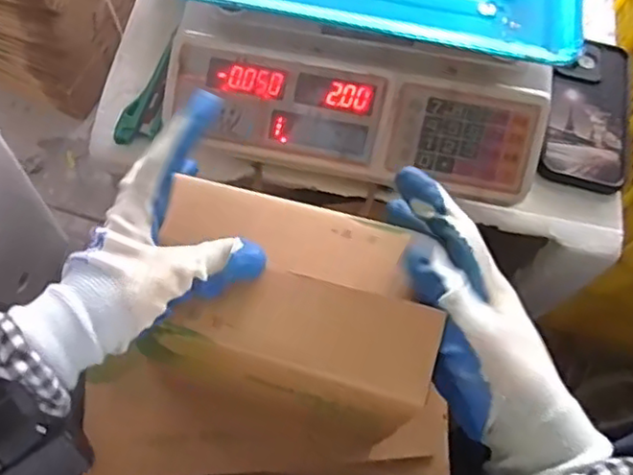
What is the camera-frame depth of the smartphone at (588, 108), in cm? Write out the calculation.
Edge pixels: (602, 43), (579, 188)
Actual size parallel to the image plane ≈ 14.2 cm
Size in pixels = sqrt((602 - 579)^2 + (188 - 43)^2) = 147 px
Focal length ≈ 630 px
Depth = focal length * actual size / size in pixels = 630 * 14.2 / 147 = 60.9 cm
